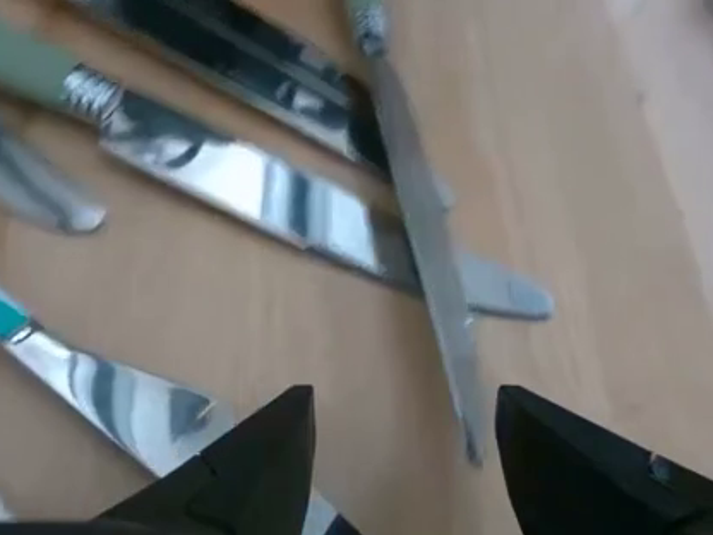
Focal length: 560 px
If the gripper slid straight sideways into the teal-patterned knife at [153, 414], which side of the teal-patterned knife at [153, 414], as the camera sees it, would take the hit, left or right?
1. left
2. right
2
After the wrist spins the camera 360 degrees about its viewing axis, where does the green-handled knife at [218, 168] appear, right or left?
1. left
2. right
1
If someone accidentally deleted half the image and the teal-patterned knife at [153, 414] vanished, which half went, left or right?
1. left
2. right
1
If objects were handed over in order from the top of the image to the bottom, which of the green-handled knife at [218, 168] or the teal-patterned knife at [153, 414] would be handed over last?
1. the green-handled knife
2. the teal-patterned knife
2
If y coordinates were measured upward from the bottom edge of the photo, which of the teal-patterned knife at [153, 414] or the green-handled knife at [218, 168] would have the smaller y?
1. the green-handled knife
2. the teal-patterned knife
2
